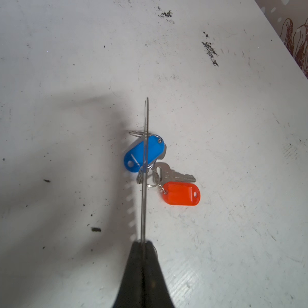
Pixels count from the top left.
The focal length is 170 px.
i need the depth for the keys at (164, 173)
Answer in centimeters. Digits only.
18.9
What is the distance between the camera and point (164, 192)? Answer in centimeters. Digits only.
17.8
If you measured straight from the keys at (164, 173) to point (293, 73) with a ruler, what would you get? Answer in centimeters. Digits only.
42.5
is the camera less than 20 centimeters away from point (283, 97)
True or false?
False.
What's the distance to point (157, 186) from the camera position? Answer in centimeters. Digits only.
18.0
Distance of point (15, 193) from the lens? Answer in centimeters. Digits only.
12.5
